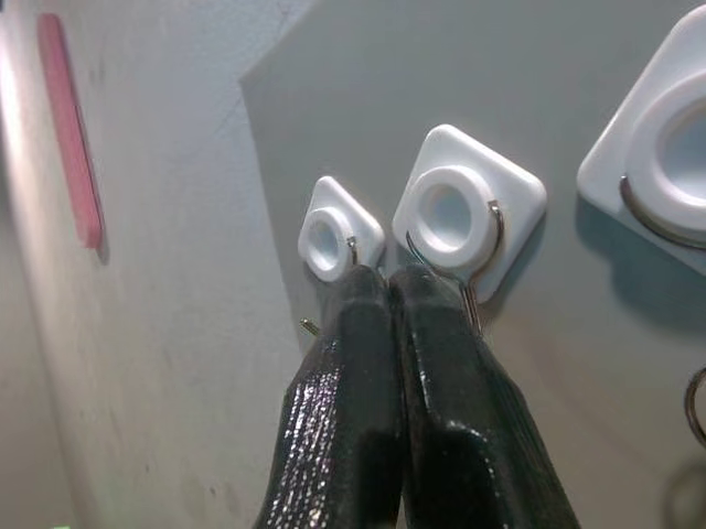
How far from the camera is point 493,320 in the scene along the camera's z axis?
131mm

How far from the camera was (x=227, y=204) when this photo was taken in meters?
0.273

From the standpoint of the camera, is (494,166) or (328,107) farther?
(328,107)

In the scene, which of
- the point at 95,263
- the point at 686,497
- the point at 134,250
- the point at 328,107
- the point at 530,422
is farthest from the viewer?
the point at 95,263

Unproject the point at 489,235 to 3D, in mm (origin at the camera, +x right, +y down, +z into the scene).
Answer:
(35, -6, 117)

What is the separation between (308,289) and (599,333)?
0.442ft

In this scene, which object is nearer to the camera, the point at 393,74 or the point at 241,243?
the point at 393,74

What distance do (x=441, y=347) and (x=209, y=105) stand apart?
24.1cm

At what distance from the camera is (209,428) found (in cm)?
38.3

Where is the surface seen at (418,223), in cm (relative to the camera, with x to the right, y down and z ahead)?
(2.0, -1.1, 13.3)

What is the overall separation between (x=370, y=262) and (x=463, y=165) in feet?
0.176

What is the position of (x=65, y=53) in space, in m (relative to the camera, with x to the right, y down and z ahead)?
(-0.329, -0.238, 0.524)

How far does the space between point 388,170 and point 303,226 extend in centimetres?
5.1

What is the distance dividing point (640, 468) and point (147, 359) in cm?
50.5

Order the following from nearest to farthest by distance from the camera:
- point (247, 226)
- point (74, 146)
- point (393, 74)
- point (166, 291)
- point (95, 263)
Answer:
point (393, 74)
point (247, 226)
point (166, 291)
point (74, 146)
point (95, 263)

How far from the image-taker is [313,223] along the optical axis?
0.597 feet

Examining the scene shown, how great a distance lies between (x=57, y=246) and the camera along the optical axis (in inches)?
31.88

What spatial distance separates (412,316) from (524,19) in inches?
3.19

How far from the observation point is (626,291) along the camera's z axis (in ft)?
0.330

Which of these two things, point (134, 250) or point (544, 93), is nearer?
point (544, 93)

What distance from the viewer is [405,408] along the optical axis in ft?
0.209

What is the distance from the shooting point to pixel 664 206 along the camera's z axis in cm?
8.5

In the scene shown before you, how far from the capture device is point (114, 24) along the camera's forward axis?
371 mm
